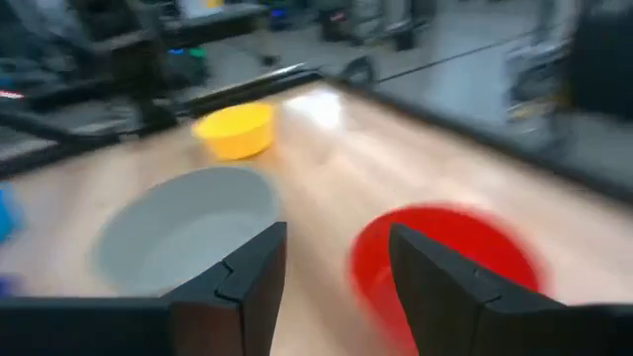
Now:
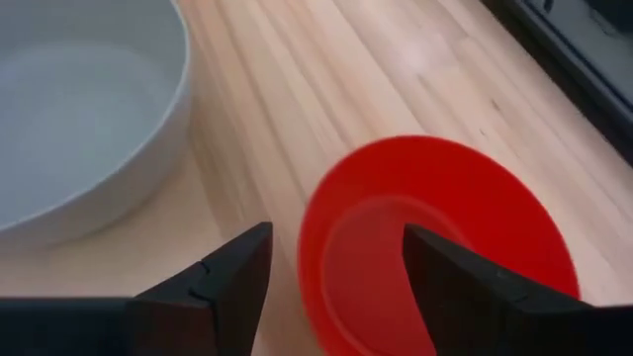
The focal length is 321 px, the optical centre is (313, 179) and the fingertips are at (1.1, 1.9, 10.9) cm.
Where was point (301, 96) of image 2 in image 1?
[340, 213]
